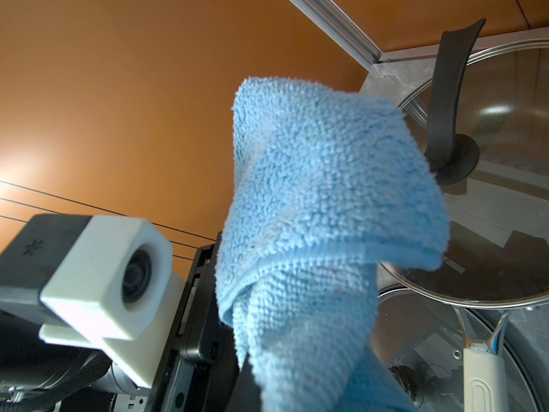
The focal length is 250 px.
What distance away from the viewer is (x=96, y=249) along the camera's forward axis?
81 millimetres

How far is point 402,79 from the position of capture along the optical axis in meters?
0.543

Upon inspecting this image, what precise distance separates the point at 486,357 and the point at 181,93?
2.117 ft

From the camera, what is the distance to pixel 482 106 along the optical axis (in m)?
0.334

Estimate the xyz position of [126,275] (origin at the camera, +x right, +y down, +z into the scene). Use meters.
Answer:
(-0.052, 0.022, 0.088)

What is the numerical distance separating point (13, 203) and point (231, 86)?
52.9 centimetres

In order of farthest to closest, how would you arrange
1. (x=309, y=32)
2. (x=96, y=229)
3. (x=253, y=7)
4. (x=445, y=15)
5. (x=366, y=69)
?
(x=366, y=69) > (x=309, y=32) > (x=253, y=7) > (x=445, y=15) > (x=96, y=229)

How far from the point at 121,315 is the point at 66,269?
2.2 cm

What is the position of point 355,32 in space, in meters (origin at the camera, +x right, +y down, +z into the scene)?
(0.208, -0.414, 0.616)

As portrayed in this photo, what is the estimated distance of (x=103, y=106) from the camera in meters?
0.523

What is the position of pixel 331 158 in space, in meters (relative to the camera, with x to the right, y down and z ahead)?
(0.015, -0.012, 0.066)

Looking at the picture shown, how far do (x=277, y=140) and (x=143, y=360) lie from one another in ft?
0.375

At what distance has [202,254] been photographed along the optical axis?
17.0 cm

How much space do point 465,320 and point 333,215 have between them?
11.94 inches

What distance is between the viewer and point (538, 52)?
272 millimetres

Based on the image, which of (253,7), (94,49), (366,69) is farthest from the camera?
(366,69)

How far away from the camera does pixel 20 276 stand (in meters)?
0.070

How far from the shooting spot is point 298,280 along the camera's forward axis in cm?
6.4

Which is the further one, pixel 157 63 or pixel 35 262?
pixel 157 63

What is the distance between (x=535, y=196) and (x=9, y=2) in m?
0.844

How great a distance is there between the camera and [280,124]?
8.0 cm

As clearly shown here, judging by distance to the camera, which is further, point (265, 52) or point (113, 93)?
point (265, 52)

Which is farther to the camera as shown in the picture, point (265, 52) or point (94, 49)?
point (265, 52)
